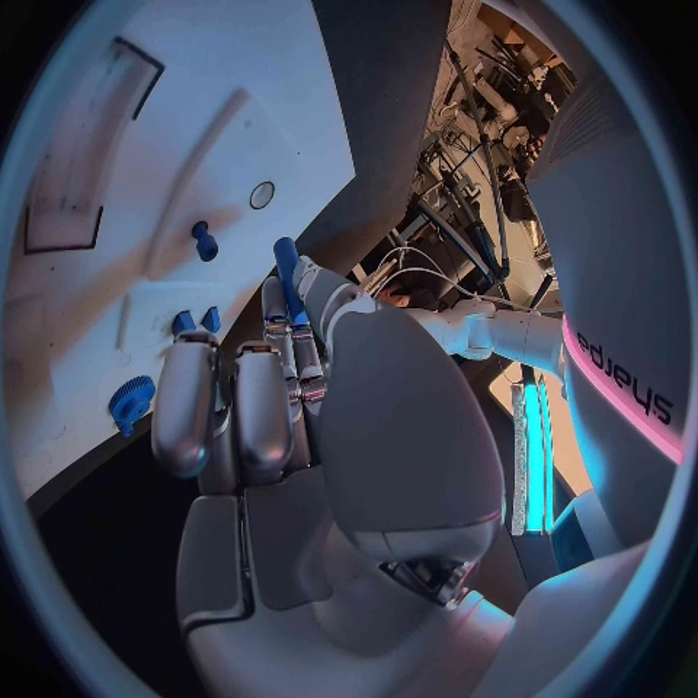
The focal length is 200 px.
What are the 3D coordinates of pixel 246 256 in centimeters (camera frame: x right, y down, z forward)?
(-9.8, -7.4, 17.6)

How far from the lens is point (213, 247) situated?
104 mm

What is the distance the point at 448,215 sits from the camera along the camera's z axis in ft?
3.85

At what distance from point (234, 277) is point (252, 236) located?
4.6 cm

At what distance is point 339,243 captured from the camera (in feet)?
1.20

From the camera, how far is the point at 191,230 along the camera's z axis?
0.326ft

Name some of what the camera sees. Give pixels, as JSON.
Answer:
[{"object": "small blue peg", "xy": [290, 271]}]

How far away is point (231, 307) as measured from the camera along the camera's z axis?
0.759 feet

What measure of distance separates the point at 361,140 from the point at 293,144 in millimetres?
88

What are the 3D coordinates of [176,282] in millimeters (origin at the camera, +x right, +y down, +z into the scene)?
(-134, -42, 120)

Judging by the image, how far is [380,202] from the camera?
334 millimetres

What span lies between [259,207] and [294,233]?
0.08 meters

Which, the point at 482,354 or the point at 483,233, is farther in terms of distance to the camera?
the point at 483,233

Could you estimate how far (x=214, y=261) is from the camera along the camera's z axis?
14.1cm

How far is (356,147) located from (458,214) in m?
0.65

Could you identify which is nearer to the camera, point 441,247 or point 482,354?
point 482,354

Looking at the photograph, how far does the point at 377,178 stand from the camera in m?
0.25

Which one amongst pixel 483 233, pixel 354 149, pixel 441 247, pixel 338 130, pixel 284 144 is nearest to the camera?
pixel 284 144
